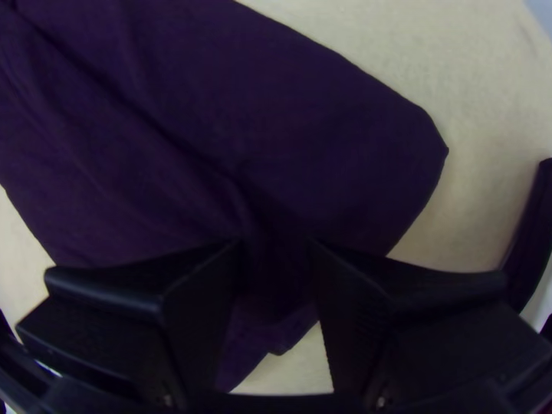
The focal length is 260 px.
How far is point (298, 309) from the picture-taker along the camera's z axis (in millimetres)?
133

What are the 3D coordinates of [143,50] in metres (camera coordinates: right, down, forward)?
(-0.073, -0.082, 0.111)

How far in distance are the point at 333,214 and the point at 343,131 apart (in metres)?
0.039

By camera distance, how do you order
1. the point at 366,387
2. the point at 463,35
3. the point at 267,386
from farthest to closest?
1. the point at 267,386
2. the point at 463,35
3. the point at 366,387

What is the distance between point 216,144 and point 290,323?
10.2 cm

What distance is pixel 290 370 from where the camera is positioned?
164 mm

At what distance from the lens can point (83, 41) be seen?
0.110 metres

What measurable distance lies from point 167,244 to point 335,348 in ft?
0.325

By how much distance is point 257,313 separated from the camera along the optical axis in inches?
5.27

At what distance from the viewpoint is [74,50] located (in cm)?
11.2

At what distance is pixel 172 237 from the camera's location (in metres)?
0.133

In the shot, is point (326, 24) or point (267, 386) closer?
point (326, 24)

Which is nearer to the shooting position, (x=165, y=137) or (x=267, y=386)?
(x=165, y=137)

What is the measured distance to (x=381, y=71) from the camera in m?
0.121

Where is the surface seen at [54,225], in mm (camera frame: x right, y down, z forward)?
(-153, 19, 134)

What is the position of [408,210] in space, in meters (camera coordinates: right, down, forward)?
(0.066, 0.003, 0.120)

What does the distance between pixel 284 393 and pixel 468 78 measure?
259 mm

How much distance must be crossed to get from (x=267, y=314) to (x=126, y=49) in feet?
0.546

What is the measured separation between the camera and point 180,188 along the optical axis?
0.409ft

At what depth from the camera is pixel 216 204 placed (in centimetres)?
12.6

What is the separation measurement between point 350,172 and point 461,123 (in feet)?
0.277

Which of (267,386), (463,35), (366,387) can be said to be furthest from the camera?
(267,386)
